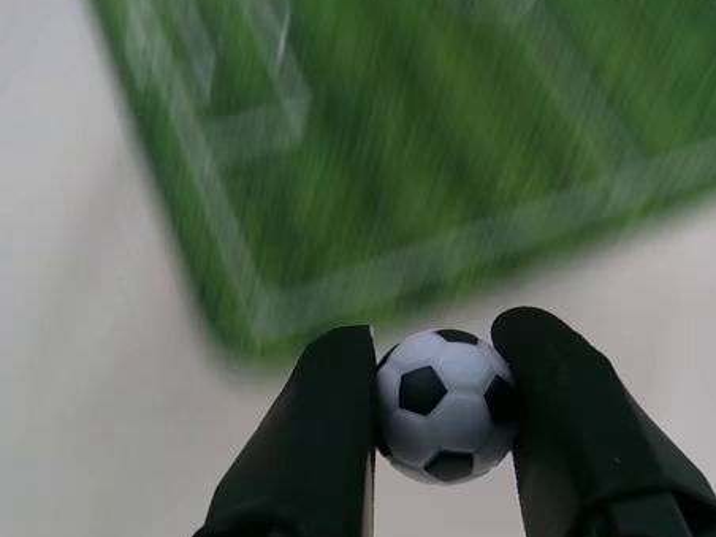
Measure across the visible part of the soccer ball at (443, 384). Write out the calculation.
Physical size ≈ 2.1 cm
Opposite edges: (440, 331), (450, 484)
Size in pixels = √((450 − 440)² + (484 − 331)²) = 153 px
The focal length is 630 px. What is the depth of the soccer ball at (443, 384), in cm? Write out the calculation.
Depth = focal length × physical size ÷ size in pixels = 630 × 2.1 ÷ 153 = 8.6 cm
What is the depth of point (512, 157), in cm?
16.7
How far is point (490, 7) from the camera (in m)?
0.19
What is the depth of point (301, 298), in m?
0.14
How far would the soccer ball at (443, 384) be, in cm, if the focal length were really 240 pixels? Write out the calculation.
Depth = focal length × physical size ÷ size in pixels = 240 × 2.1 ÷ 153 = 3.3 cm
